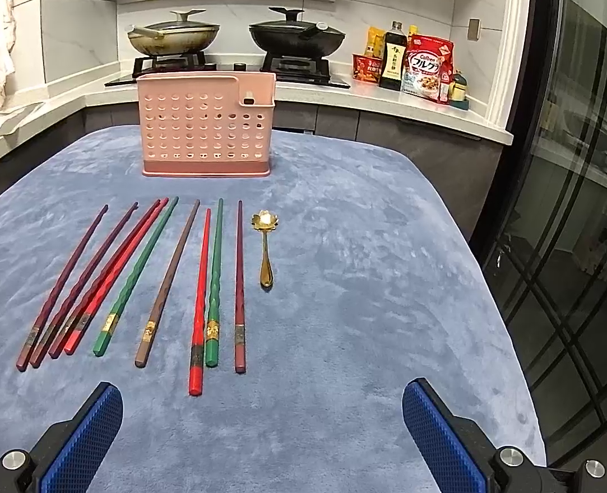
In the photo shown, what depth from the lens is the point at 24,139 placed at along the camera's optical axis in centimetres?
56.5

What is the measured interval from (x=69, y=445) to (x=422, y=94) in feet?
4.36

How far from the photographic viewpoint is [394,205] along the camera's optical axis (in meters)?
0.47

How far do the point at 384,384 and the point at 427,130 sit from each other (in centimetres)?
92.1

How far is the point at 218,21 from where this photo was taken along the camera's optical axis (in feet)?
3.98

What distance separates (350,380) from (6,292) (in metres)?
0.33

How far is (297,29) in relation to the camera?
0.93 metres

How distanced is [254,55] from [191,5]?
0.36m

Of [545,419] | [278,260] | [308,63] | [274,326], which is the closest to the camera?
[274,326]

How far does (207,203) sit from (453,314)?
0.30m

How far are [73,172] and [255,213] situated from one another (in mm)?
326

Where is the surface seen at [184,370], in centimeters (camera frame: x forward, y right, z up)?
(22.2, -8.3, -8.6)

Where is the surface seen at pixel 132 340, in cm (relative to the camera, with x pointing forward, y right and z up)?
(23.3, -12.9, -6.9)

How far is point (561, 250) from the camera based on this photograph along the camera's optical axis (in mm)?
815

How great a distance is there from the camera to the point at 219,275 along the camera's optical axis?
306 millimetres

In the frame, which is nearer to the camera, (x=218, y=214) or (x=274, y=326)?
(x=274, y=326)

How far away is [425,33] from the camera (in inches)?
50.63

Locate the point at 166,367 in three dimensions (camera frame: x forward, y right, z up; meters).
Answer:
(0.220, -0.096, -0.084)

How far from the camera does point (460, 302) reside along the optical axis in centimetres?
32.6

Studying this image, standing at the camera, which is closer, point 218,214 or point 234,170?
point 218,214

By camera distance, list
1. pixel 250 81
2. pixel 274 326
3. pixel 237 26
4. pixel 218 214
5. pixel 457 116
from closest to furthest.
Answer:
pixel 274 326
pixel 218 214
pixel 250 81
pixel 457 116
pixel 237 26

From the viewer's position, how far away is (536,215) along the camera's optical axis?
947 mm
